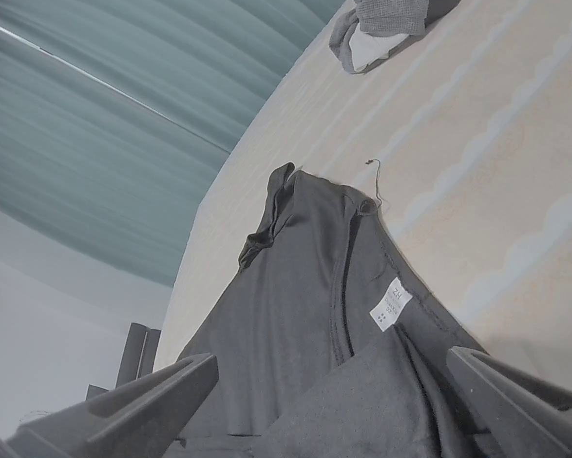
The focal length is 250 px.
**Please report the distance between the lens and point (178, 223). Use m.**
2.053m.

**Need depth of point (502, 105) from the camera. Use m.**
0.124m.

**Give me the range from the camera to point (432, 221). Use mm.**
147mm.

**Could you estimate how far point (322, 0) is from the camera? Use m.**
1.092m.

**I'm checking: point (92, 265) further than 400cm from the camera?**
No.

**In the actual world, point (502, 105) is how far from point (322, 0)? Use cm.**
151.9cm.

